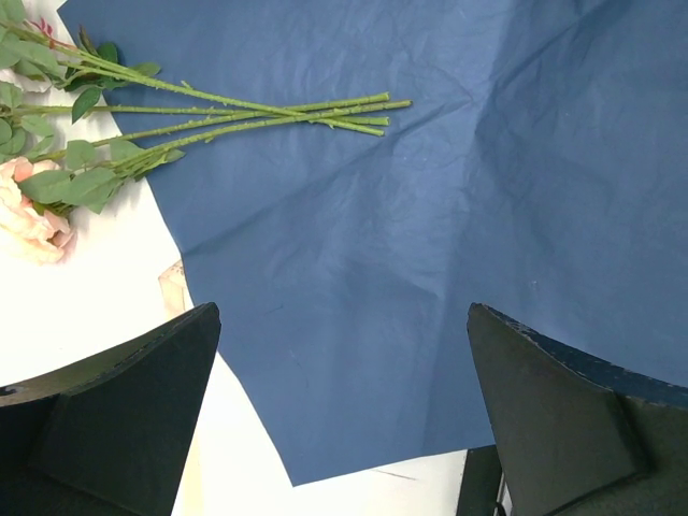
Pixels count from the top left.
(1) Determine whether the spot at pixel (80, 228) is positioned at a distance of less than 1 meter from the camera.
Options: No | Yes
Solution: Yes
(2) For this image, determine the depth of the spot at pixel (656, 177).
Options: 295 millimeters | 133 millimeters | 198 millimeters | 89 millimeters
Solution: 295 millimeters
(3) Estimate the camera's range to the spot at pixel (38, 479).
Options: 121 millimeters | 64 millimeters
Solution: 64 millimeters
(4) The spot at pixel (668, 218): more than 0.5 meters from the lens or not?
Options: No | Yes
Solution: No
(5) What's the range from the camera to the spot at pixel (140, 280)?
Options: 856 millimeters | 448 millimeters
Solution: 448 millimeters
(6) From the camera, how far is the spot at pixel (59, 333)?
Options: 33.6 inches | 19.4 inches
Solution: 19.4 inches
